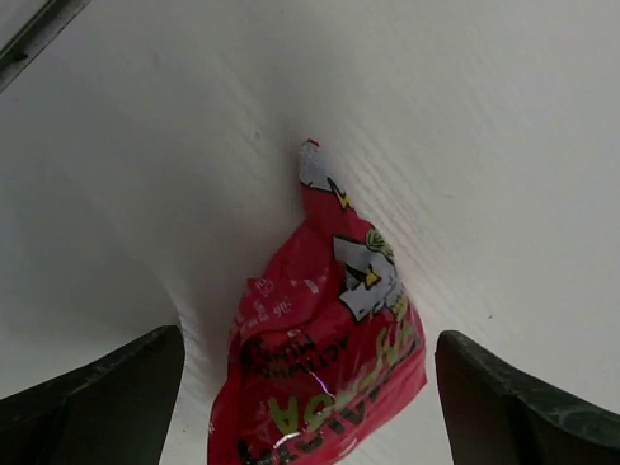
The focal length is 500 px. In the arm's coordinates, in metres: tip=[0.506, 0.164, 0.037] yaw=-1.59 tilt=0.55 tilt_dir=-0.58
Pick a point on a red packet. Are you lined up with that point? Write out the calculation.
Red packet: at (327, 361)
Where the gripper would land: (306, 340)
Gap right in the image: about 0.000 m
Gap up in the image: about 0.006 m, after correcting for the viewing angle (in raw pixels, the point is below the landing spot)
Image right, in the arm's axes = (cos(yaw), sin(yaw)) = (cos(-1.59), sin(-1.59)) = (-0.019, -1.000)
Image up, in the arm's axes = (-sin(yaw), cos(yaw)) = (1.000, -0.019)
Move = gap right * image right + gap up * image up = 0.000 * (-0.019, -1.000) + 0.006 * (1.000, -0.019) = (0.006, 0.000) m
Target = tip + move = (0.506, 0.164) + (0.006, 0.000) = (0.512, 0.164) m
Length of the move = sqrt(0.006^2 + 0.000^2) = 0.006 m
Lined up (within 0.02 m)? 0.006 < 0.02, so yes
